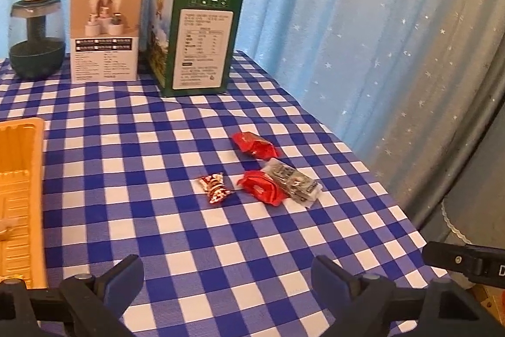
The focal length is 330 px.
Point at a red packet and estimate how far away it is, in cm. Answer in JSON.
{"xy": [250, 143], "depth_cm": 47.0}
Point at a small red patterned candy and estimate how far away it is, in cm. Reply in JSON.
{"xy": [211, 182], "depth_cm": 41.7}
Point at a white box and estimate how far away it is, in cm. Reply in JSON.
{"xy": [104, 11], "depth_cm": 50.3}
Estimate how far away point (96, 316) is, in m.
0.072
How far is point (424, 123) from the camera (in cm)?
110.1
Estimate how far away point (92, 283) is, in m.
0.097
